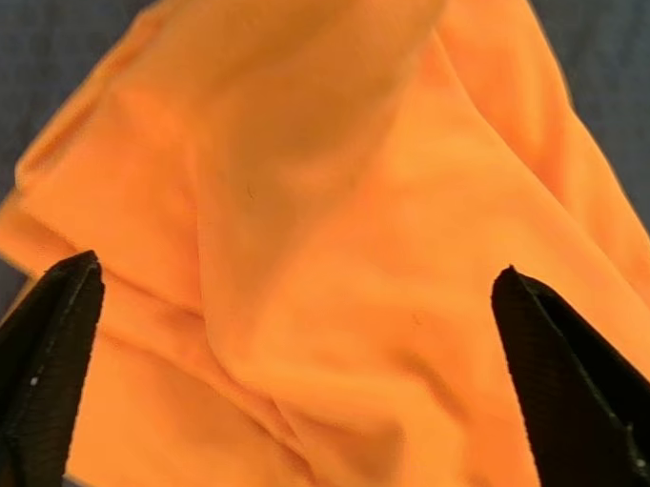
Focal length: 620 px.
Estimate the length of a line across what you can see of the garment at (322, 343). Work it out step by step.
Actual size ≈ 19.8 cm
Endpoints: (88, 486), (610, 169)
Size in the image = √((610 - 88)² + (486 - 169)²) = 611 px
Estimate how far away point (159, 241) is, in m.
0.168
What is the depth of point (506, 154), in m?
0.182
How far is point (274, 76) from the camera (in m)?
0.141
